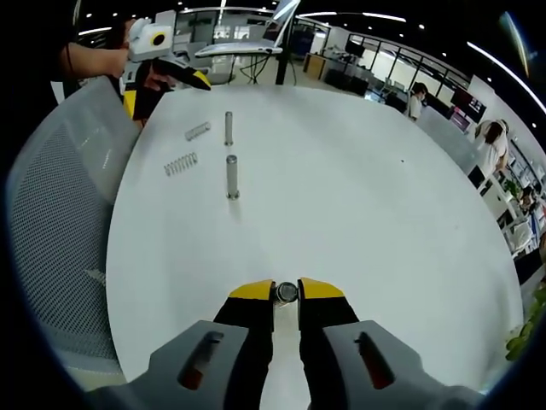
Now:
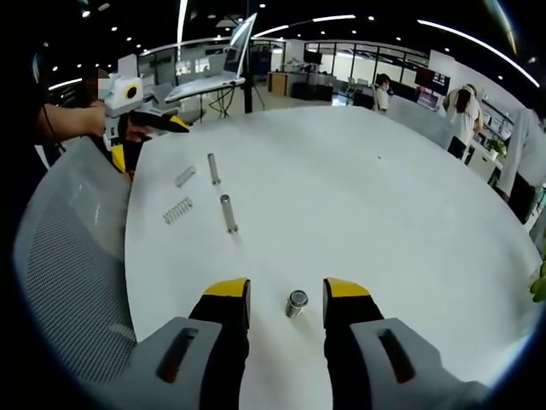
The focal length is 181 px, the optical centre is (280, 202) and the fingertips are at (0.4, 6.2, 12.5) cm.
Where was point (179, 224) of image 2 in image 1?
[179, 178]
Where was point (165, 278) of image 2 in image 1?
[151, 233]
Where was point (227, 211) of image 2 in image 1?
[231, 174]
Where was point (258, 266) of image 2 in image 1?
[250, 241]
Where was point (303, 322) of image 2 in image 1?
[284, 317]
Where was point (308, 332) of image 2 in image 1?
[289, 328]
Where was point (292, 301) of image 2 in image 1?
[279, 294]
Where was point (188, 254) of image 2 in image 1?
[179, 212]
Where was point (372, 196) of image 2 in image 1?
[387, 198]
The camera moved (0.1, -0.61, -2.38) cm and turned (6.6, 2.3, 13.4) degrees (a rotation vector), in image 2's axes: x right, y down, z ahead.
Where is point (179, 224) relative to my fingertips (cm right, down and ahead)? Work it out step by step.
In image 1: (179, 178)
Lens distortion: large, but it mostly cancels out here
Without the rotation = (179, 178) rotated by (-6.6, -2.3, -13.4) degrees = (169, 224)
Parallax in x = 169 - 179 = -10 px
Pixels from centre = 169 - 280 = -111 px
Depth = (focal length * move right - pixels from centre * move ahead) / parallax = (181 * 0.1 - (-111) * (-2.38)) / (-10) = (18.1 - 264.18) / (-10) = -246.08 / (-10) = 24.6 cm
Right of the camera ~ -15.6 cm
Down from the camera ~ 3.3 cm
Offset = (right, down, depth) - fingertips = (-15.6, 3.3, 24.6) - (0.4, 6.2, 12.5) = (-16.0, -2.9, 12.1) cm
Would the fingertips close on that exact spot? no
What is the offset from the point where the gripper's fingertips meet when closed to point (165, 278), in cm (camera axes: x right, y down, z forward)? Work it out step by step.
In image 1: (151, 233)
Lens distortion: large, but it mostly cancels out here
Without the rotation = (151, 233) rotated by (-6.6, -2.3, -13.4) degrees = (149, 288)
Parallax in x = 149 - 165 = -16 px
Pixels from centre = 149 - 280 = -131 px
Depth = (focal length * move right - pixels from centre * move ahead) / parallax = (181 * 0.1 - (-131) * (-2.38)) / (-16) = (18.1 - 311.78) / (-16) = -293.68 / (-16) = 18.4 cm
Right of the camera ~ -14.9 cm
Down from the camera ~ 9.9 cm
Offset = (right, down, depth) - fingertips = (-14.9, 9.9, 18.4) - (0.4, 6.2, 12.5) = (-15.3, 3.7, 5.9) cm
Would the fingertips close on that exact spot? no
